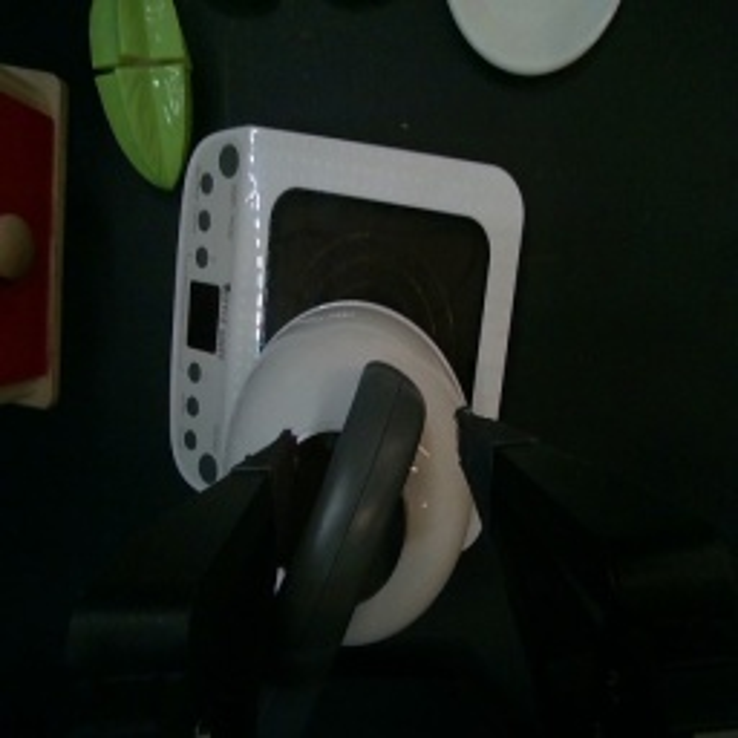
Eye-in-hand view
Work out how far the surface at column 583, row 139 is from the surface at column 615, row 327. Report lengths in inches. 2.8 in
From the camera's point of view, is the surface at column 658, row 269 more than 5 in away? yes
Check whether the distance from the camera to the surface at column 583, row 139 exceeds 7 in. yes
